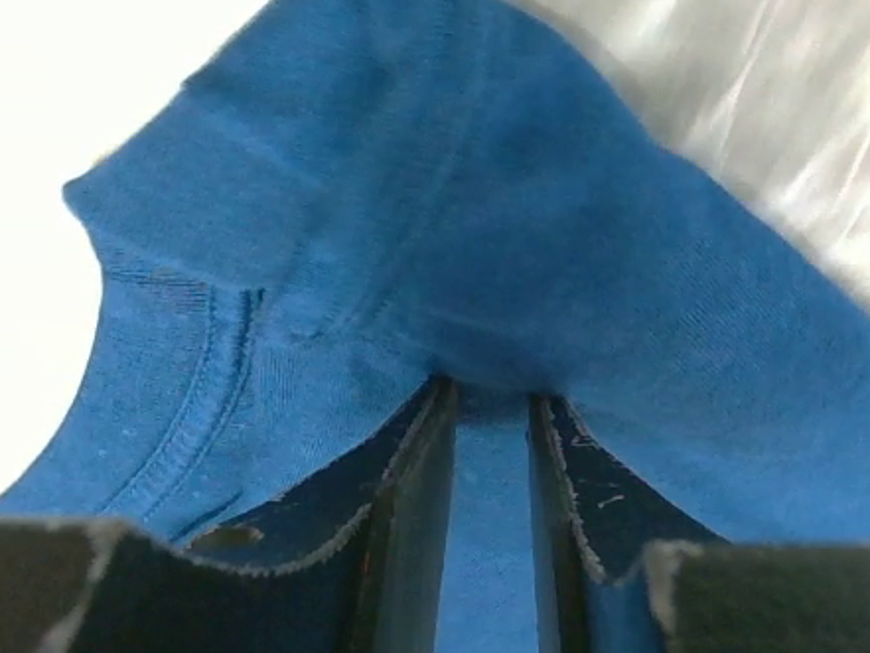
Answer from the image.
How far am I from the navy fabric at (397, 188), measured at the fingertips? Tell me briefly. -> About 45 mm from the navy fabric at (397, 188).
